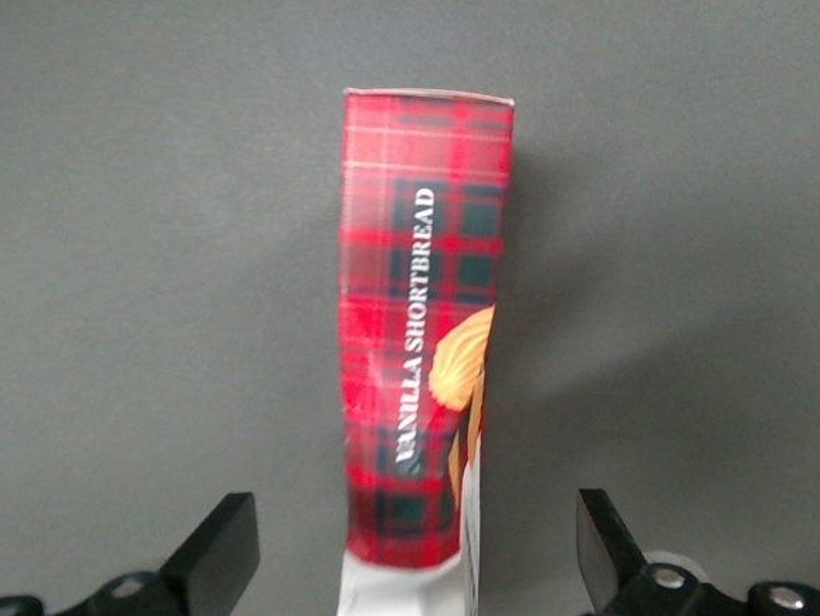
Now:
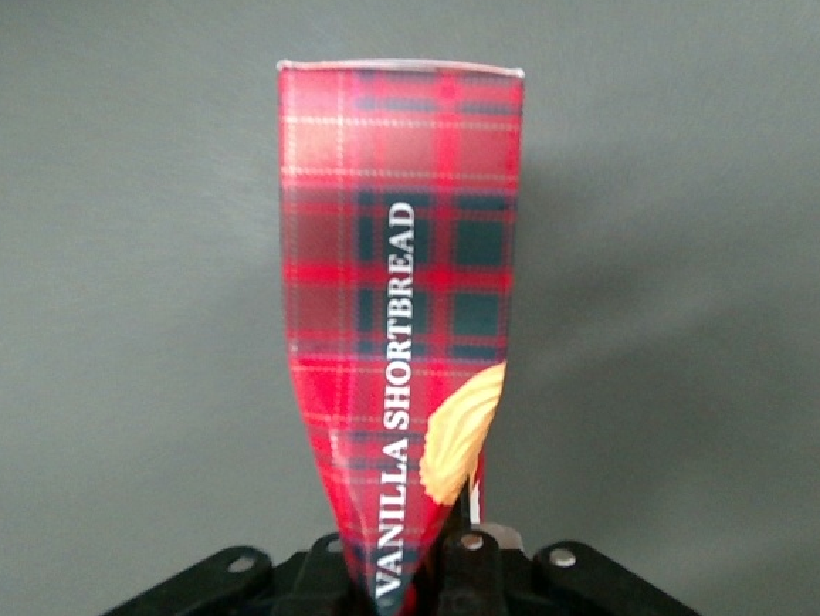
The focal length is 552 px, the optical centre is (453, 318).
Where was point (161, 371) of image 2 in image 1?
[125, 358]
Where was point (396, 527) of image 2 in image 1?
moved
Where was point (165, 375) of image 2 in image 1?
[129, 363]
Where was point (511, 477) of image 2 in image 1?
[497, 462]
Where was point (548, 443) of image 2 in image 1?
[535, 424]
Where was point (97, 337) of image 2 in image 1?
[56, 324]
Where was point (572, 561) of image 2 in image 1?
on the gripper
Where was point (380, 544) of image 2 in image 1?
moved
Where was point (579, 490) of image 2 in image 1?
[570, 473]
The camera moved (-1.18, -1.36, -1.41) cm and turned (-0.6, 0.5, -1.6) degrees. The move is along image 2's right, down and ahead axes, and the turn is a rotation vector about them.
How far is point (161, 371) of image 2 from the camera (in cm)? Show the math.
Same point in image 1: (125, 358)
Lens distortion: small
Without the rotation = (125, 358) rotated by (0.6, -0.5, 1.6) degrees = (118, 343)
Disparity in x = 118 - 161 = -43 px
Pixels from centre = 118 - 453 = -335 px
Depth = (focal length · move right - pixels from centre · move ahead) / disparity = (552 · (-1.18) - (-335) · (-1.41)) / (-43) = (-651.36 - 472.35) / (-43) = -1123.71 / (-43) = 26.1 cm
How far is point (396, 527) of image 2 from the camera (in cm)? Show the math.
Same point in image 1: it moved, so can't triangulate
Estimated depth ≈ 9.9 cm
